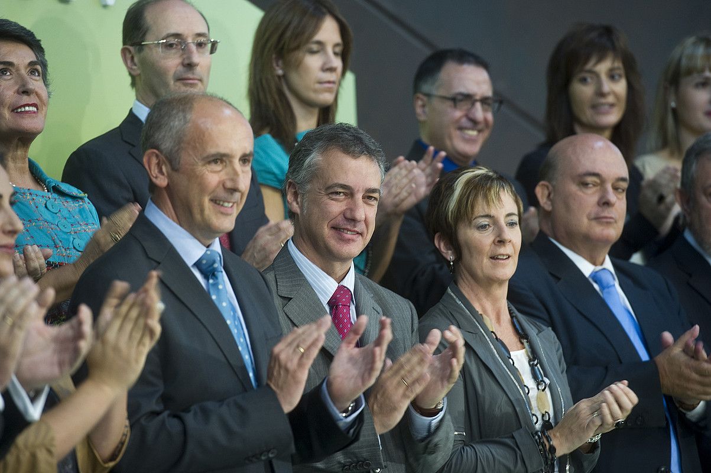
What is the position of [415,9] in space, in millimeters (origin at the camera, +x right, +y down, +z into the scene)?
(346, -1303, 11531)

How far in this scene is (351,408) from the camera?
4691 millimetres

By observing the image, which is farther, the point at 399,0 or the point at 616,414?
the point at 399,0

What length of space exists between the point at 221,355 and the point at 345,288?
1169 millimetres

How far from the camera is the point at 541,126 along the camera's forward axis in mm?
12555

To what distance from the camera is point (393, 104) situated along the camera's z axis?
11203 mm

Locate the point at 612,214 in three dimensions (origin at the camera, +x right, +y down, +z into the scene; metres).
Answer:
(0.94, -0.08, 7.35)

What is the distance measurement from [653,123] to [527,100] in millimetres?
2641

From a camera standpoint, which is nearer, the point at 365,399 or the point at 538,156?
the point at 365,399

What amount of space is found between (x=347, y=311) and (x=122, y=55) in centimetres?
191

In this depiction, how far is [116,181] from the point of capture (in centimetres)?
615

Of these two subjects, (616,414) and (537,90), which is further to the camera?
(537,90)

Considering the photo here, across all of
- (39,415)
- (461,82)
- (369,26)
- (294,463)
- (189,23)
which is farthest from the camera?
(369,26)

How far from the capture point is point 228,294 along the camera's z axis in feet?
15.4

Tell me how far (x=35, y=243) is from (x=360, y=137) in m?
0.95

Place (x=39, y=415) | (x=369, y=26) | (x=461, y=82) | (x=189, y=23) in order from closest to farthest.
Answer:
(x=39, y=415) → (x=189, y=23) → (x=461, y=82) → (x=369, y=26)

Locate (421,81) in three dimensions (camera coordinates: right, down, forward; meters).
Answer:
(0.29, -0.68, 8.80)

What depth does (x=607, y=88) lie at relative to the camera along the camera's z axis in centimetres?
909

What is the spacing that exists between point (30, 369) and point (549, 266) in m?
3.74

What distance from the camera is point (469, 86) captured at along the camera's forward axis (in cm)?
857

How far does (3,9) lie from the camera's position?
686 cm

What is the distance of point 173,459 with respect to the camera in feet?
13.7

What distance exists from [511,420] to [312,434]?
47.7 inches
